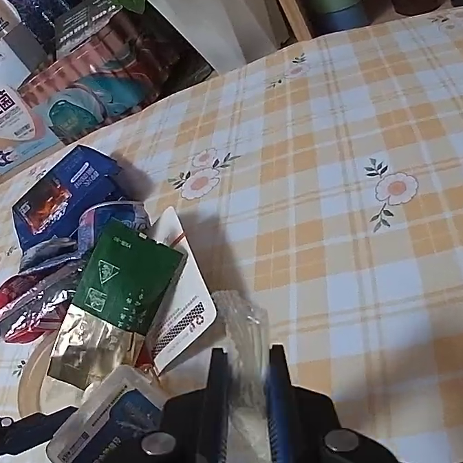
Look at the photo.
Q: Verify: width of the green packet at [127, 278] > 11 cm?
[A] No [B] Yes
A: A
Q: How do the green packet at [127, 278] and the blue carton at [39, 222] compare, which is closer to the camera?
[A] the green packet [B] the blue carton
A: A
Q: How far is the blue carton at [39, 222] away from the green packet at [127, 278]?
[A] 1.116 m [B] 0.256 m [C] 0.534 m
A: B
